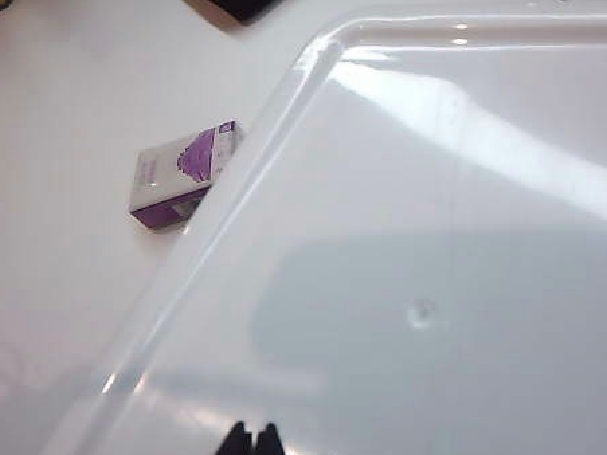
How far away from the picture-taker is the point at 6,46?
69.4cm

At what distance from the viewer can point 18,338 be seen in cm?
40.2

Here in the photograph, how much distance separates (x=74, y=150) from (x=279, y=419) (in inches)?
13.69

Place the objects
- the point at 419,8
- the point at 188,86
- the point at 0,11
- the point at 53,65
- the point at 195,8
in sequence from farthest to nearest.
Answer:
the point at 0,11 > the point at 53,65 > the point at 195,8 > the point at 188,86 > the point at 419,8

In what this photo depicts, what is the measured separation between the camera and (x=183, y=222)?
1.312 feet

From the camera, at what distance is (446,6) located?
42.2 cm

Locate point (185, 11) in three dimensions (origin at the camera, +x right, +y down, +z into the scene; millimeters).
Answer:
(-111, -204, 573)

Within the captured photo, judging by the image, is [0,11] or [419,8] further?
[0,11]

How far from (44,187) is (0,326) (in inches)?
4.98

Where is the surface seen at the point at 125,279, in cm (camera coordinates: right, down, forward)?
(-11.3, 3.3, 39.2)

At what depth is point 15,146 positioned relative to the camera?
1.808 feet

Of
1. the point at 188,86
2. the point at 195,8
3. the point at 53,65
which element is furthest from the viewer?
the point at 53,65

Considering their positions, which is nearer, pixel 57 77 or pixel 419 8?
pixel 419 8

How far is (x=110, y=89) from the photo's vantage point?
544 millimetres

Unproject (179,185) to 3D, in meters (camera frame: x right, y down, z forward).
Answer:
(-0.077, -0.026, 0.381)

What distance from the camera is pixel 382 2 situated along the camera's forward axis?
1.497ft

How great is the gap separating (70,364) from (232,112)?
0.205 meters

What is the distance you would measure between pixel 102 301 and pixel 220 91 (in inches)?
7.23

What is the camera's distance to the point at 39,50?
0.651 m

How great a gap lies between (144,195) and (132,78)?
0.635 ft

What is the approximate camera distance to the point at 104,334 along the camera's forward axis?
372 mm

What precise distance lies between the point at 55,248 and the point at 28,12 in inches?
16.50

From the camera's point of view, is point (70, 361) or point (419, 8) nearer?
point (70, 361)
